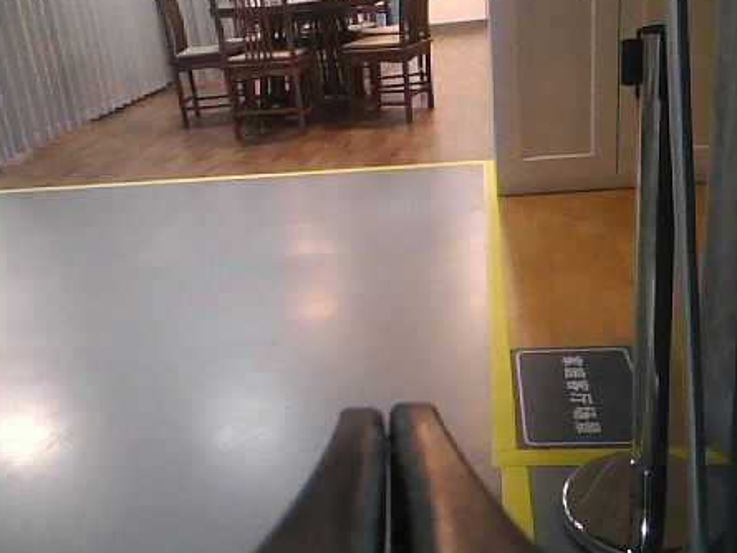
The camera is separated from the chrome stanchion post at (650, 312) by 128 centimetres.
The actual distance between pixel (661, 524) and the chrome stanchion post at (650, 312) is close to 32 centimetres.
The camera is separated from pixel (509, 161) by 318 centimetres.
In this image, the depth of pixel (549, 129) is roughly 310 centimetres.
